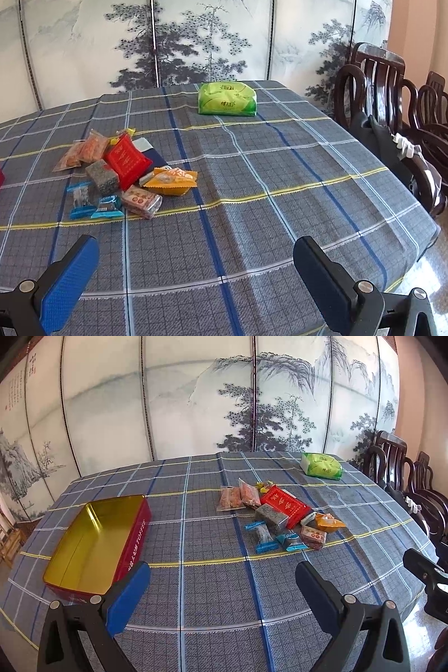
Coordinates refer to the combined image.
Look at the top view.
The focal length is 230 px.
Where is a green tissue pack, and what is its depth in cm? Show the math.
Location: (227, 99)
Opposite edges: (197, 98), (256, 98)
Apparent span = 256 - 197 = 59 px
Real span: about 13.7 cm
Depth = focal length * real span / apparent span = 230 * 13.7 / 59 = 53.4 cm
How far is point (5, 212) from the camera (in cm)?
29.6
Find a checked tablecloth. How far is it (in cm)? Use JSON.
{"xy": [231, 215], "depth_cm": 29.8}
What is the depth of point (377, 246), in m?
0.237
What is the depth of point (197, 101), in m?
0.600
